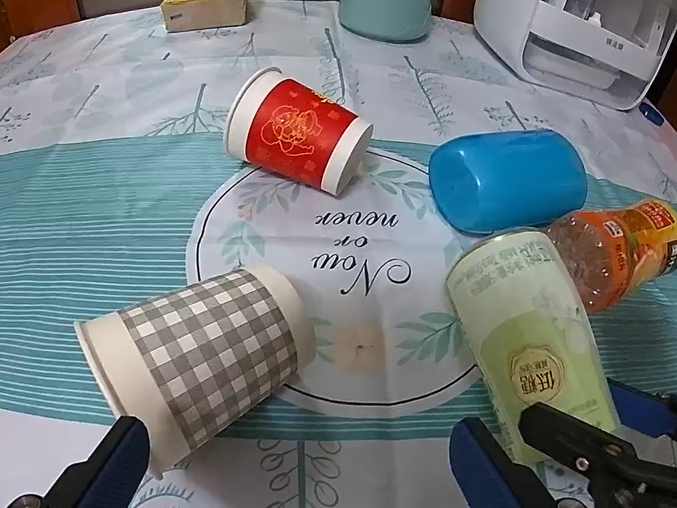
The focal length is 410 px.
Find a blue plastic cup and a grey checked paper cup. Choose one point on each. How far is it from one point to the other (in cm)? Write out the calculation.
Blue plastic cup: pixel (491, 182), depth ≈ 21.4 cm
Grey checked paper cup: pixel (194, 357), depth ≈ 14.1 cm
Gap in the image plane ≈ 17.7 cm
Depth gap = 21.4 − 14.1 = 7.3 cm
Total distance = √(gap in the image plane² + depth gap²) = √(17.7² + 7.3²) = 19.1 cm
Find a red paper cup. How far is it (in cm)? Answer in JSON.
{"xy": [283, 128], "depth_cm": 22.4}
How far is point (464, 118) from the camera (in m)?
0.327
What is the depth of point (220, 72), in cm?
35.0
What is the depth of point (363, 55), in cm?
38.2
